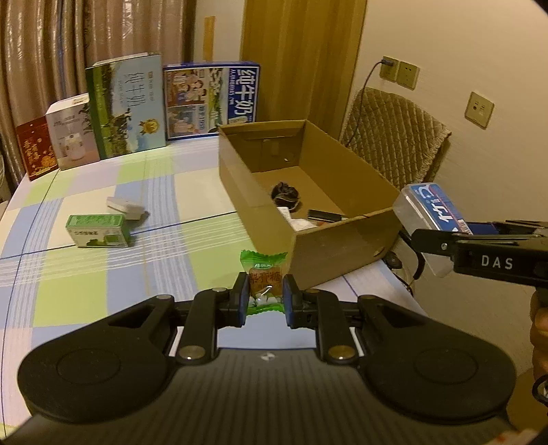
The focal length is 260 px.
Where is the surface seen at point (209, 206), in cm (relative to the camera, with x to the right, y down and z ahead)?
(-11.5, -2.1, 50.2)

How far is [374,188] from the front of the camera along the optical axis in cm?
42.2

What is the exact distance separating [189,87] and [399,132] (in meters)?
0.679

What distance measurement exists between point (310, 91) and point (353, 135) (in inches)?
9.40

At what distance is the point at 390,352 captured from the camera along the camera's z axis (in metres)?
0.056

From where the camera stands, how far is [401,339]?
0.197ft

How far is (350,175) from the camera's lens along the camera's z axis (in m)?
0.475

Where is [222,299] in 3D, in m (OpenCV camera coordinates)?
(-0.019, 0.035, 0.104)

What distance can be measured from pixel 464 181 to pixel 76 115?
3.708 feet

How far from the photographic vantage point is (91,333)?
0.188 ft

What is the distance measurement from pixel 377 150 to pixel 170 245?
772 millimetres

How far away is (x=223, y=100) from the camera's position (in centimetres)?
68.7

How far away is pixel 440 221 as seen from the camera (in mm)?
175

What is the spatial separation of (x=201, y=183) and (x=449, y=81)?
0.797 m

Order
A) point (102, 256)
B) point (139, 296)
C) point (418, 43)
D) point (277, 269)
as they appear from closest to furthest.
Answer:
point (277, 269) → point (139, 296) → point (102, 256) → point (418, 43)

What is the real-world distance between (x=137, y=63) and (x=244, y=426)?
0.687 meters

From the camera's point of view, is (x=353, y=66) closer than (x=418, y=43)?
No

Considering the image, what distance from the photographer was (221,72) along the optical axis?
0.628 m

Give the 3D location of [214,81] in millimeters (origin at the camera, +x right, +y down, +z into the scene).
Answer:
(-149, -381, 640)

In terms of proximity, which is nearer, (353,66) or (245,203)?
(245,203)

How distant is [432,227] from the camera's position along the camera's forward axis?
17.6cm

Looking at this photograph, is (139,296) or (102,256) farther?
(102,256)

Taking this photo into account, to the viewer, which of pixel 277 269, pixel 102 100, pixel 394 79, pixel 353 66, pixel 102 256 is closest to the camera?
pixel 277 269
